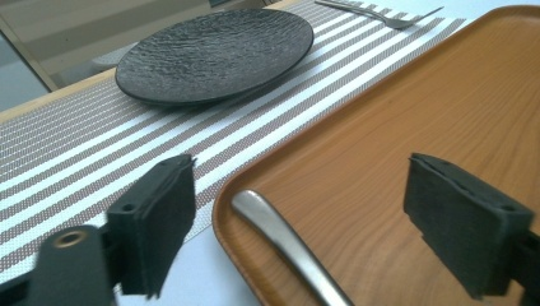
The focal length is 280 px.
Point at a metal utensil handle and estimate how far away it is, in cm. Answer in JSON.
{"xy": [252, 205], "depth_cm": 15.9}
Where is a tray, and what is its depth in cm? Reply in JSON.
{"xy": [452, 110], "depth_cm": 20.0}
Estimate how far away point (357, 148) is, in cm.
18.6
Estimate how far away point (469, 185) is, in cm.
7.2
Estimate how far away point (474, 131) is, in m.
0.181
